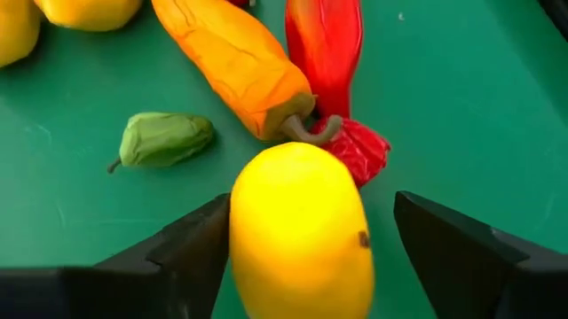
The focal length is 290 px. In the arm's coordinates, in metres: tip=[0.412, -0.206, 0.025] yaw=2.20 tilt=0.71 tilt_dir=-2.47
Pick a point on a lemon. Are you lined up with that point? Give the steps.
Lemon: pixel (303, 256)
Where the gripper would land if it went straight down: (310, 208)
Offset right in the image ≈ -0.004 m
Offset up in the image ≈ -0.018 m
Image right, in the arm's axes = (cos(yaw), sin(yaw)) = (cos(2.20), sin(2.20)) = (-0.589, 0.808)
Image up, in the arm's axes = (-sin(yaw), cos(yaw)) = (-0.808, -0.589)
Move = offset right × image right + offset up × image up = -0.004 × (-0.589, 0.808) + (-0.018) × (-0.808, -0.589) = (0.017, 0.007) m
New position = tip + move = (0.412, -0.206) + (0.017, 0.007) = (0.429, -0.199) m
Length of the move = √(0.017² + 0.007²) = 0.018 m
Lined up (within 0.02 m)? 0.018 < 0.02, so yes
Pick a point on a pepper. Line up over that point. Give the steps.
Pepper: pixel (229, 44)
Where the gripper would land if it went straight down: (310, 208)
Offset right in the image ≈ -0.032 m
Offset up in the image ≈ 0.064 m
Image right, in the arm's axes = (cos(yaw), sin(yaw)) = (cos(2.20), sin(2.20)) = (-0.589, 0.808)
Image up, in the arm's axes = (-sin(yaw), cos(yaw)) = (-0.808, -0.589)
Move = offset right × image right + offset up × image up = -0.032 × (-0.589, 0.808) + 0.064 × (-0.808, -0.589) = (-0.033, -0.064) m
New position = tip + move = (0.412, -0.206) + (-0.033, -0.064) = (0.379, -0.270) m
Length of the move = √((-0.033)² + (-0.064)²) = 0.072 m
Lined up before the move (within 0.02 m)? 0.072 ≥ 0.02, so no
